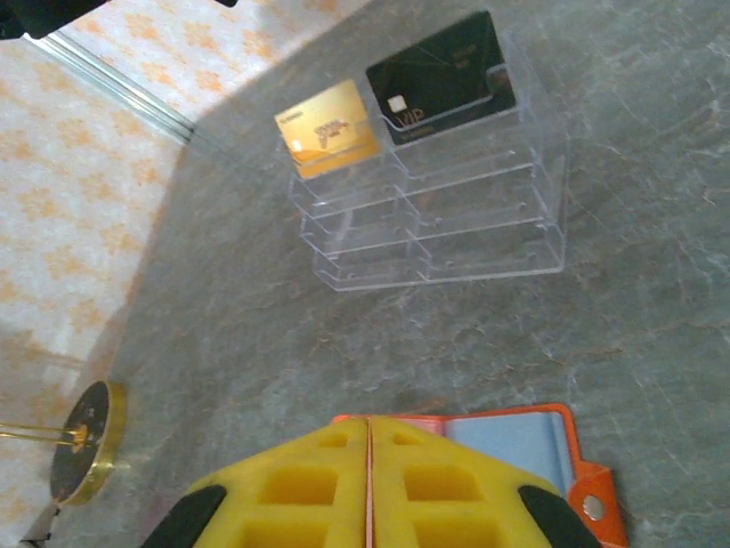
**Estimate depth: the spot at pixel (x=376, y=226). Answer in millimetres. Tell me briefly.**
378 mm, roughly.

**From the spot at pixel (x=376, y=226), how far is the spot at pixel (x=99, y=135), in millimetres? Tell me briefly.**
Roughly 662 mm in a straight line.

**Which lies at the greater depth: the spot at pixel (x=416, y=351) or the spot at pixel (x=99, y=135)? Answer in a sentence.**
My answer is the spot at pixel (x=99, y=135).

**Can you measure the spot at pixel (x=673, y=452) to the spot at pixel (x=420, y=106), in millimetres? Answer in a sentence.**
I'd say 233 mm.

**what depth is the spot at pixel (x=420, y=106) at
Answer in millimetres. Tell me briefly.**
285 mm.

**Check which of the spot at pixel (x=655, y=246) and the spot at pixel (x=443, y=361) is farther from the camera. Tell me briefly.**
the spot at pixel (x=443, y=361)

